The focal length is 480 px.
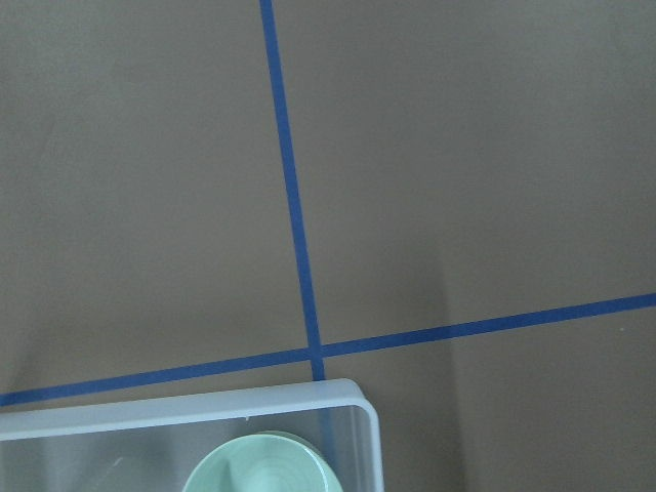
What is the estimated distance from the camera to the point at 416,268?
1.259 feet

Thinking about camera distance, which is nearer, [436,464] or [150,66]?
[436,464]

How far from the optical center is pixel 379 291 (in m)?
0.38

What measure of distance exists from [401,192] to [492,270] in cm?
9.6

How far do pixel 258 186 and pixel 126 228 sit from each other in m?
0.11

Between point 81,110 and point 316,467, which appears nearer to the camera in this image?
point 316,467

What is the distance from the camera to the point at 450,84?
15.42 inches

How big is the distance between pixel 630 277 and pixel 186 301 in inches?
14.04

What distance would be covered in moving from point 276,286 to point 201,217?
84 millimetres

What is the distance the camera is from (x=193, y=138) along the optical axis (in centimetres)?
39.6

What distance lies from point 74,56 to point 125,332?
9.35 inches

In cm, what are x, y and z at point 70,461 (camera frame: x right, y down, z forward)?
(-20.8, 17.2, 38.2)

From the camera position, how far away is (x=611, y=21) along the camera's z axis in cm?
39.1

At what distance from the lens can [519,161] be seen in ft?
1.27

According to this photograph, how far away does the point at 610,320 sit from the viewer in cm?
37.6

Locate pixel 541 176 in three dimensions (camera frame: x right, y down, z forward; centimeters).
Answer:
(17.2, -5.8, 38.5)

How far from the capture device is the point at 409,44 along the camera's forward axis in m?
0.40

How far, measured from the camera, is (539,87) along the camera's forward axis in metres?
0.39

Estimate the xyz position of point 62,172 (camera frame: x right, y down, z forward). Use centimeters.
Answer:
(-22.3, -6.4, 39.8)

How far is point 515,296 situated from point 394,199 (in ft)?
0.41

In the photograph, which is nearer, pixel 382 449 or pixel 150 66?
pixel 382 449
